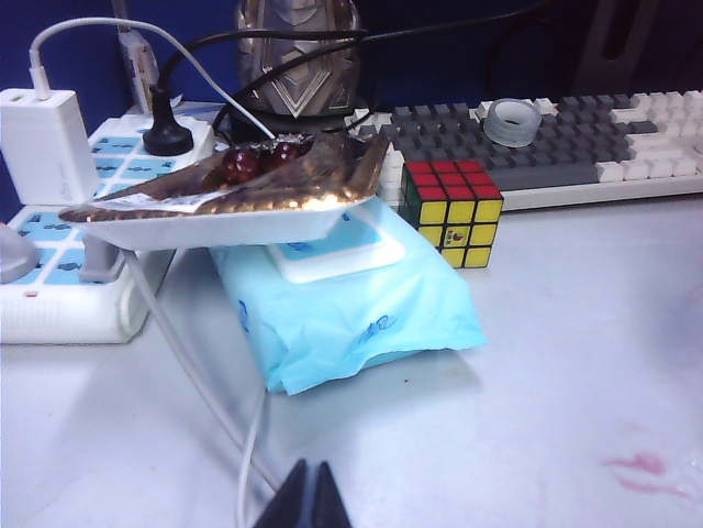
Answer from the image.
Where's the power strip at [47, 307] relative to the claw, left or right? Left for the power strip at [47, 307].
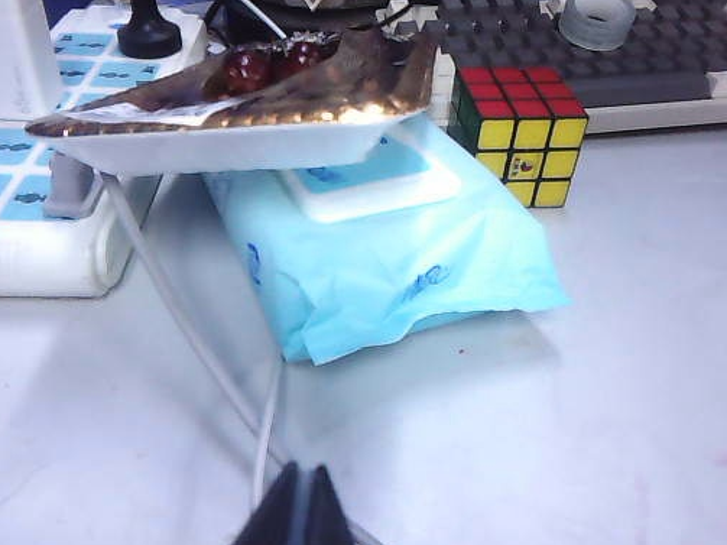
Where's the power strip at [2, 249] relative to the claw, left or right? Left for the power strip at [2, 249].
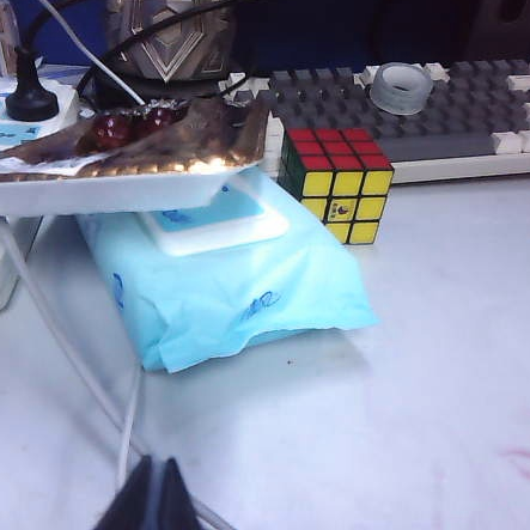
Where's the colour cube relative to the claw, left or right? Right for the colour cube.
